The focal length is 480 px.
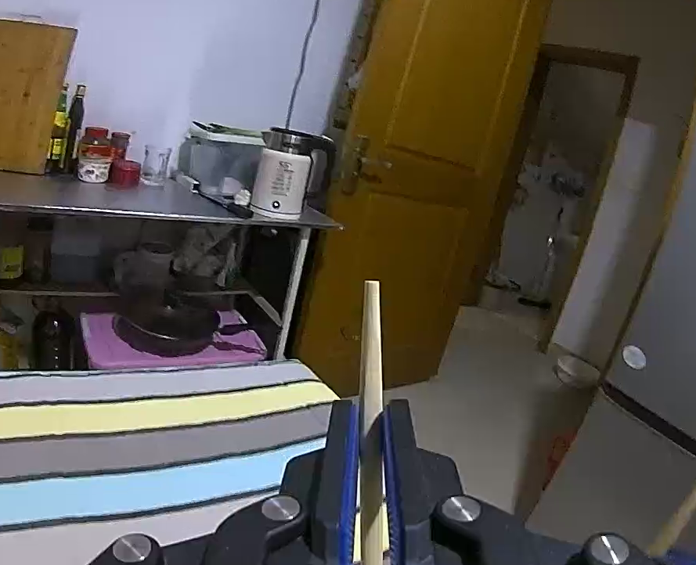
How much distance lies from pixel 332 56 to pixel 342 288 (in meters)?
0.87

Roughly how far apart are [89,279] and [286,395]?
1084 mm

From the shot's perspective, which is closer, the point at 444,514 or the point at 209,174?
the point at 444,514

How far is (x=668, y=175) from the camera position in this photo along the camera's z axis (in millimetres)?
2256

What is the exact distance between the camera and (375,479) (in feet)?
0.39

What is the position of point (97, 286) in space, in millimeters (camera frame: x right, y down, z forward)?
(-772, 9, 1341)

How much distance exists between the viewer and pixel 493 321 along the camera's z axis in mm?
3302

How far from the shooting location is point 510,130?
6.088 ft

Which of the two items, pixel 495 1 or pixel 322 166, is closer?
pixel 322 166

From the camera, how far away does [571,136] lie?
11.044 feet

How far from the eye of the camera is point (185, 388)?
1.651 ft

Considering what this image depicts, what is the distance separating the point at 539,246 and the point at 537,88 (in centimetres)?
129.5

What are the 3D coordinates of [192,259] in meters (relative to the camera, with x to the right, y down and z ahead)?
(-0.503, -0.075, 1.507)

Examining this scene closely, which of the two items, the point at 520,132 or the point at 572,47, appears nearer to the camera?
the point at 572,47

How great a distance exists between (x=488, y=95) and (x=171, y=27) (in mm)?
1174

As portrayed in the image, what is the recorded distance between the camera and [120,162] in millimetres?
1296

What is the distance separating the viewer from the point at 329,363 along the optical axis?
175.0cm
